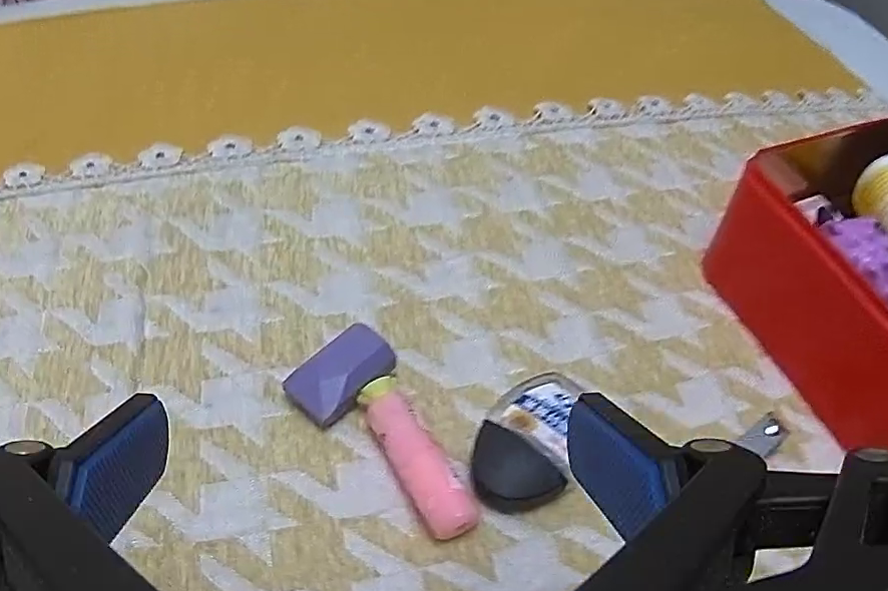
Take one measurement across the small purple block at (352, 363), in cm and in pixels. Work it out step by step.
True span ~ 3.8 cm
Edge pixels: (300, 409), (381, 338)
Span in pixels = sqrt((381 - 300)**2 + (409 - 338)**2) = 108 px
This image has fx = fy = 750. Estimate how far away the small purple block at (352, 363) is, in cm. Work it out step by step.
Depth = focal length * true span / span in pixels = 750 * 3.8 / 108 = 26.4 cm
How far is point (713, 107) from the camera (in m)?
0.428
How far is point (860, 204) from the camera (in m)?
0.331
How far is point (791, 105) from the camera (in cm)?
44.3
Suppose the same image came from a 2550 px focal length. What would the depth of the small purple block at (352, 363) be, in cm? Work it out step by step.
Depth = focal length * true span / span in pixels = 2550 * 3.8 / 108 = 89.7 cm
